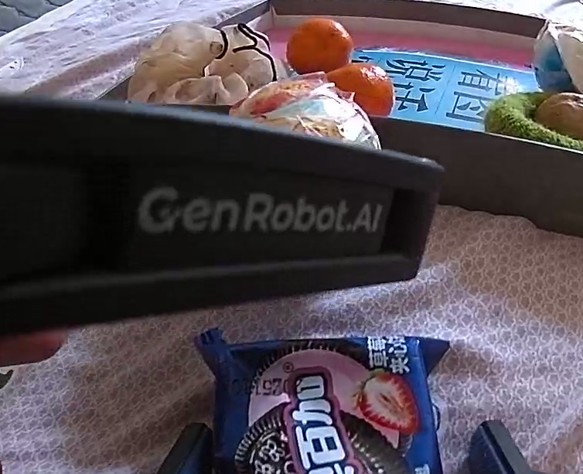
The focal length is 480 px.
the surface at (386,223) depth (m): 0.066
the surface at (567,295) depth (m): 0.138
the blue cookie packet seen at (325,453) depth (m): 0.094
